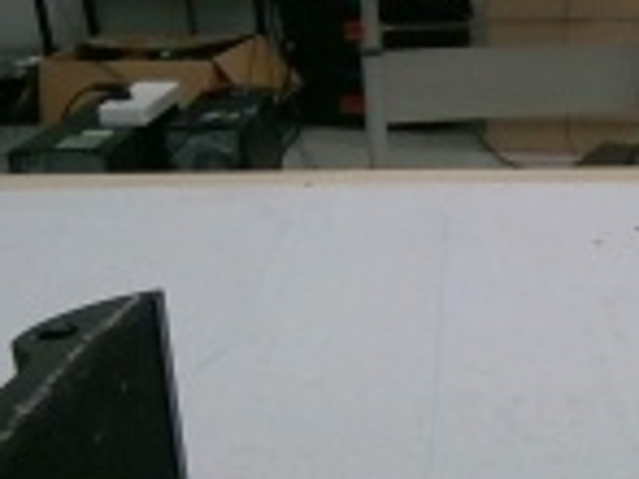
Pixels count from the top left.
> Estimate the true distance between point (541,80) and point (315,315). In centimetres, please.
about 169 centimeters
> distance from camera to point (315,315)? In centimetres, please.
about 35 centimeters
> In this picture, how far from the camera is point (541,80)? In centimetres, please.
about 193 centimeters
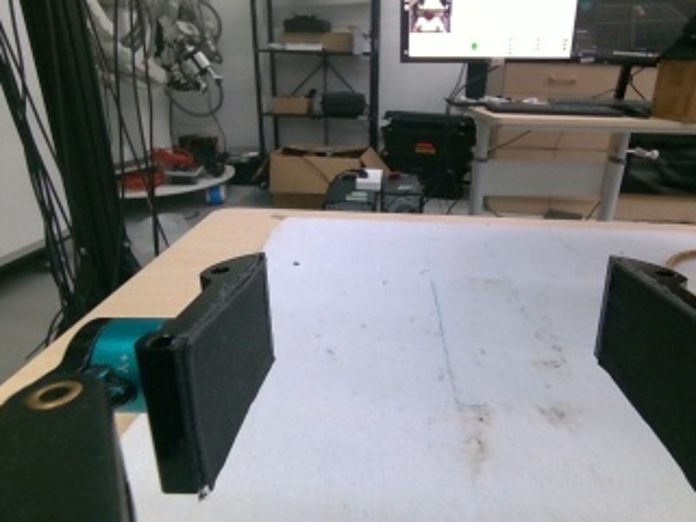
> Estimate the true distance between point (507,272) and point (336,429). In centimetres, please.
about 20 centimeters
> distance from camera to point (277,292)? In centimetres, please.
about 31 centimeters
> In this picture, how far from the camera is point (442,181)? In centimetres, please.
about 280 centimeters
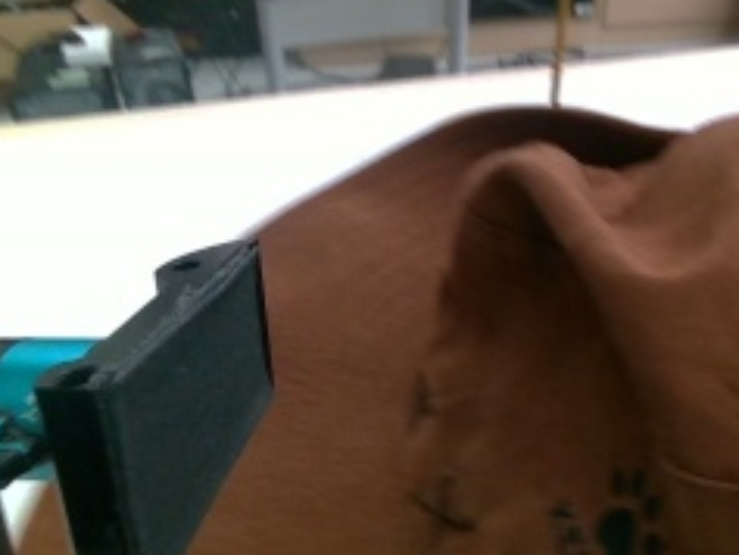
> Estimate the true distance between point (397,441) and point (91,219). In centimetres, please.
about 22 centimeters
> distance from camera to point (91,219)? In centimetres, please.
about 36 centimeters
> In this picture, how far from the camera is point (285,85)? In centimetres, please.
about 194 centimeters
